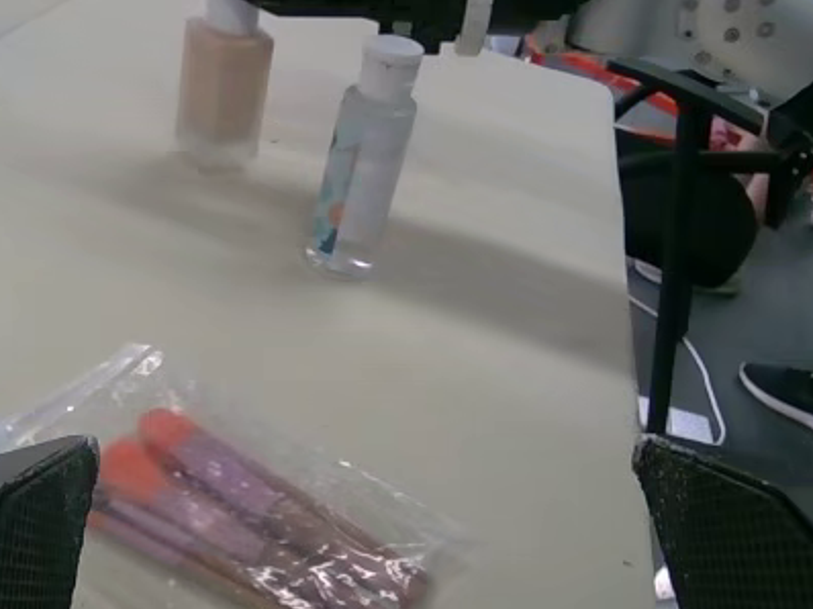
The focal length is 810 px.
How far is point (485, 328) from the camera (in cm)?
35.7
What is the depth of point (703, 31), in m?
0.33
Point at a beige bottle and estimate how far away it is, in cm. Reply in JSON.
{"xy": [221, 82], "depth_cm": 38.8}
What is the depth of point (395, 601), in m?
0.24
